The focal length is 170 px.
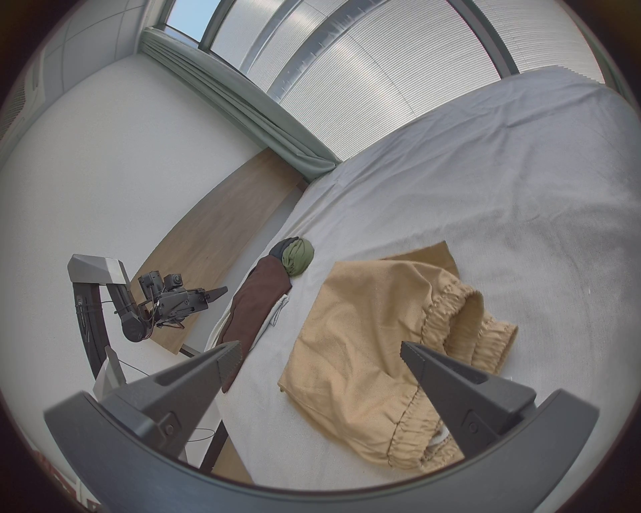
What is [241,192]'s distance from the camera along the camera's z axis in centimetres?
104.1

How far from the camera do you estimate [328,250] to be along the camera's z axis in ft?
1.485

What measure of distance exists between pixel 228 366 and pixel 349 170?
962mm

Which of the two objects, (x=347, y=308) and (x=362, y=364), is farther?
(x=347, y=308)

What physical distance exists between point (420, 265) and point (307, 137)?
128.0 centimetres

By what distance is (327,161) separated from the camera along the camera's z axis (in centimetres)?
118.6

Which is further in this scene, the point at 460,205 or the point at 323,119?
the point at 323,119

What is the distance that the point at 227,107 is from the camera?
94.1 centimetres

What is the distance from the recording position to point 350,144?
43.13 inches

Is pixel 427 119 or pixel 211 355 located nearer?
pixel 211 355

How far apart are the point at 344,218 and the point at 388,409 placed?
1.513 feet

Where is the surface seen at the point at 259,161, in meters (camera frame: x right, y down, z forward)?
(-0.450, -0.724, 1.167)

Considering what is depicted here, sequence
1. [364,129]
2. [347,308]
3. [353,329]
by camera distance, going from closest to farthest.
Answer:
[353,329] < [347,308] < [364,129]

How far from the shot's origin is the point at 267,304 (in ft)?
1.483

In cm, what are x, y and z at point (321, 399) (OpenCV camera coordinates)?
(0.1, 14.9, 15.0)

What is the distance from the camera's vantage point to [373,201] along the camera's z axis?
0.446 metres

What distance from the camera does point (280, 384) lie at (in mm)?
213

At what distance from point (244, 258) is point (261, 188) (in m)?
0.513

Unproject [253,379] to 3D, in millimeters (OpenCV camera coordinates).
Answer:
(-146, 270, 320)

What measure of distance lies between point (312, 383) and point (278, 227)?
1.084 meters

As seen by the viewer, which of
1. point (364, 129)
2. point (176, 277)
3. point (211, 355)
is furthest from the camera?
point (364, 129)

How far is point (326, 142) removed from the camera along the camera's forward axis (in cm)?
114.2

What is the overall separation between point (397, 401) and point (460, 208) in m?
0.279
